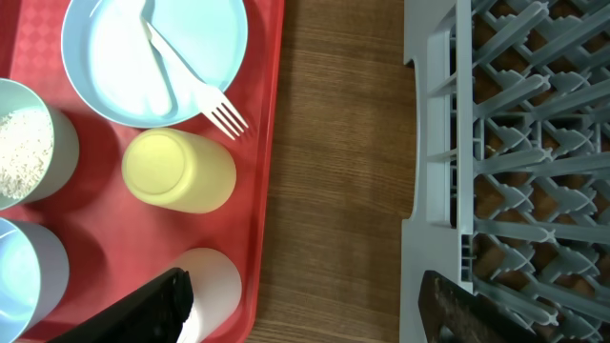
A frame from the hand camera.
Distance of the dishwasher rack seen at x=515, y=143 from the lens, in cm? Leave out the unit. 27
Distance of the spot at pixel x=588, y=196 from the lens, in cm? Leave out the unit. 28
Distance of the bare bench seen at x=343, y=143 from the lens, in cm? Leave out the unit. 31
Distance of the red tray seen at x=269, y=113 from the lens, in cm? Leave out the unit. 30
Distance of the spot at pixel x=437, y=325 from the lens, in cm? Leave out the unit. 8
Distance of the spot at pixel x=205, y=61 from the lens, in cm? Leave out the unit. 31
